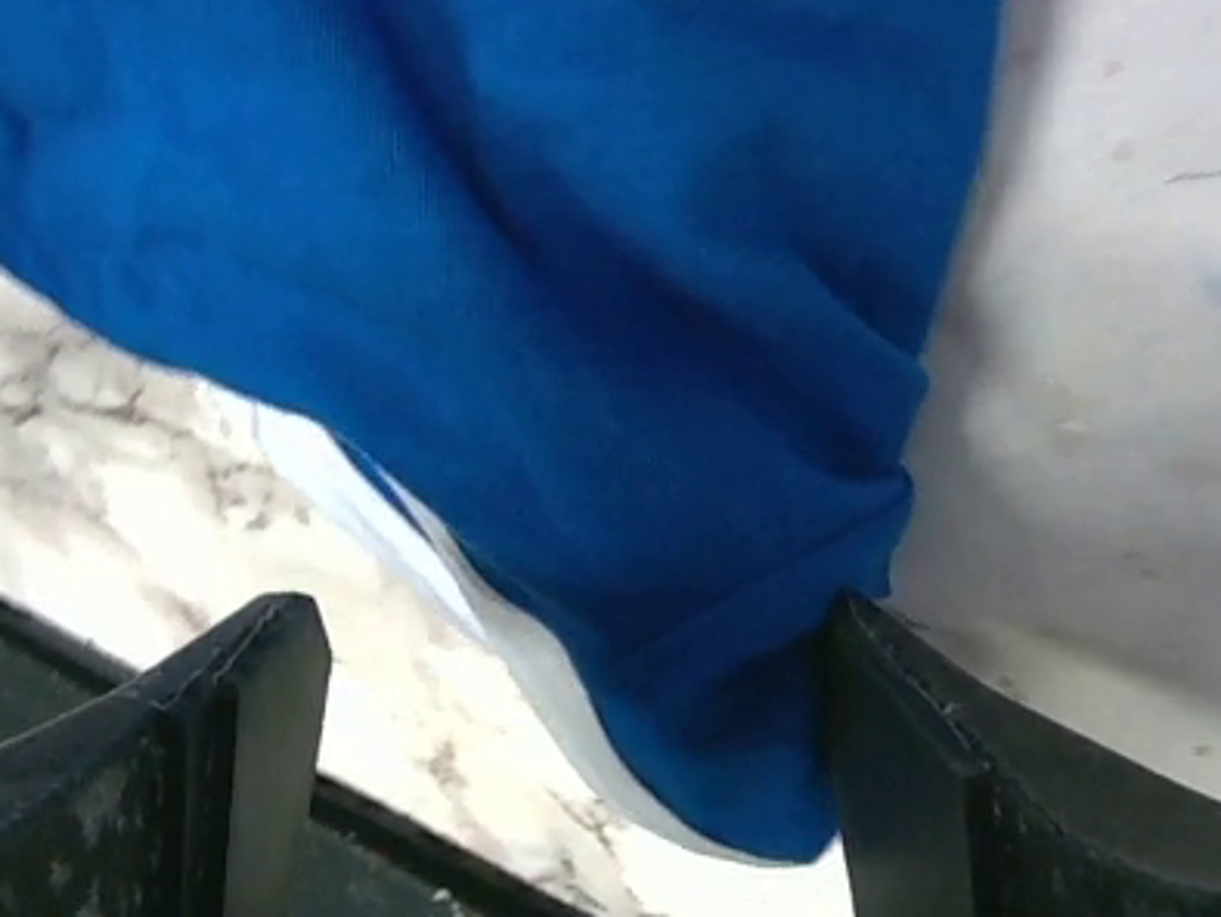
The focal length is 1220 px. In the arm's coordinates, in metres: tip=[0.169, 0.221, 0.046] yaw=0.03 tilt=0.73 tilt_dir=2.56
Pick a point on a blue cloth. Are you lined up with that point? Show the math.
Blue cloth: at (488, 88)
Spot straight below the gripper: (569, 620)
Error right in the image ≈ -0.003 m
Error up in the image ≈ 0.064 m
Image right, in the arm's axes = (cos(yaw), sin(yaw)) = (cos(0.03), sin(0.03)) = (1.000, 0.030)
Image up, in the arm's axes = (-sin(yaw), cos(yaw)) = (-0.030, 1.000)
Move = error right × image right + error up × image up = -0.003 × (1.000, 0.030) + 0.064 × (-0.030, 1.000) = (-0.005, 0.064) m
Goal = tip + move = (0.169, 0.221) + (-0.005, 0.064) = (0.164, 0.285) m
Length of the move = √((-0.005)² + 0.064²) = 0.064 m
Lined up (within 0.02 m)? 0.064 ≥ 0.02, so no
